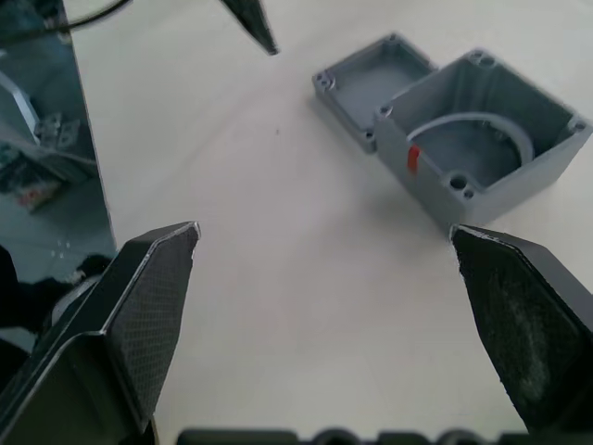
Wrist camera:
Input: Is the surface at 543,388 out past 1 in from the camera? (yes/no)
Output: Yes.
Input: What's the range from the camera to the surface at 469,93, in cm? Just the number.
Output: 21.3
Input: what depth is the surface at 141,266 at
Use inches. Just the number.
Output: 2.8
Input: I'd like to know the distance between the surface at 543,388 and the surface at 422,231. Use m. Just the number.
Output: 0.142
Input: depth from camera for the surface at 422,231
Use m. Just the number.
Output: 0.204
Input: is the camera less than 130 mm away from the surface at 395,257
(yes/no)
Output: No.
